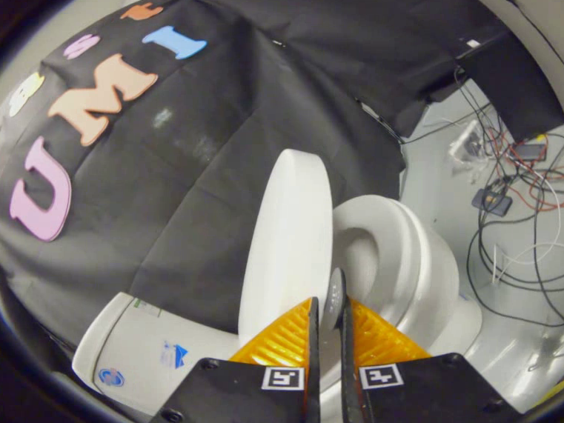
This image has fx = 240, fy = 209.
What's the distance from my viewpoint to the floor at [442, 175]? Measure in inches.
26.0 inches
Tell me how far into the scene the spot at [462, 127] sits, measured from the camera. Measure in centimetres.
63.3 centimetres
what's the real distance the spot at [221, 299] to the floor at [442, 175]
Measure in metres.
0.818 metres
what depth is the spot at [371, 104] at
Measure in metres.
0.920 metres
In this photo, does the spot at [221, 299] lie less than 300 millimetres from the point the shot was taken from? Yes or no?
no
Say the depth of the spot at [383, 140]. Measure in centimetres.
98.3 centimetres
